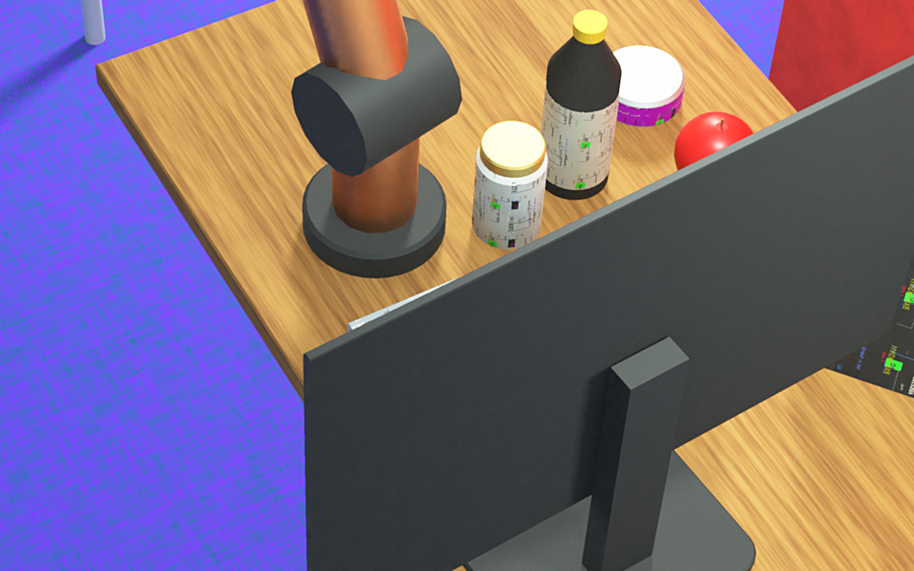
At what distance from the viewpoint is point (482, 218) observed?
7.088ft

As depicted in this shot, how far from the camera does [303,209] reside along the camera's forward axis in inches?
85.20

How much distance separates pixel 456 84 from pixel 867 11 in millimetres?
829

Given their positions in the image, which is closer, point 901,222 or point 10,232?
point 901,222

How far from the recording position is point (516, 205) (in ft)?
6.992

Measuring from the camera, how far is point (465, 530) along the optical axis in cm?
179.6

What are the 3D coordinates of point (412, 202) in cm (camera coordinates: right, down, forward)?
(-4.1, -7.6, 214.5)

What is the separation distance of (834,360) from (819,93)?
960mm

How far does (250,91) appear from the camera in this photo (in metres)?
2.302

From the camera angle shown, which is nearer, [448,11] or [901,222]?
[901,222]

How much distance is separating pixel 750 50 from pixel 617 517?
153.0 centimetres

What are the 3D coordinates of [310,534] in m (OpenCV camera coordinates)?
(-0.104, 0.177, 1.664)

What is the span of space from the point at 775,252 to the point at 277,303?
54.1cm

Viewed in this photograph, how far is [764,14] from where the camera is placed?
3.333 metres

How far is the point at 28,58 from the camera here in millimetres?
3218

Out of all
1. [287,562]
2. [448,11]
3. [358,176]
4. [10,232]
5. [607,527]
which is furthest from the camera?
[10,232]

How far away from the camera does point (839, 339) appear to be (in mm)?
1951
